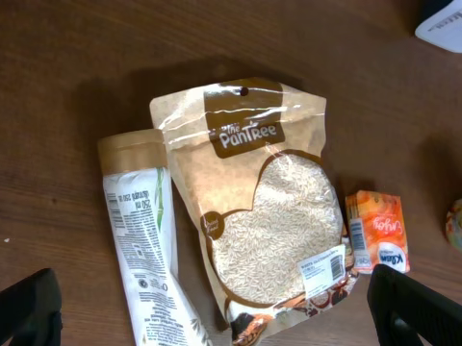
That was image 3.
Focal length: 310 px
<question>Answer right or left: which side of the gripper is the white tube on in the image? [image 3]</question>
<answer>left</answer>
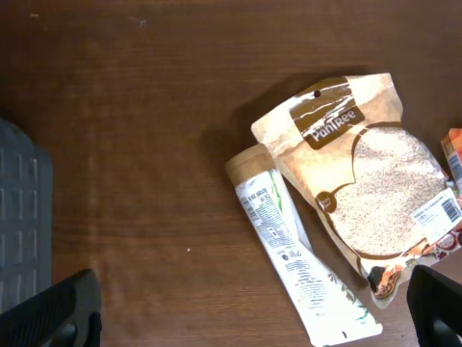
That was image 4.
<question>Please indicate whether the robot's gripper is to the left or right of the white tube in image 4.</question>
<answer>left</answer>
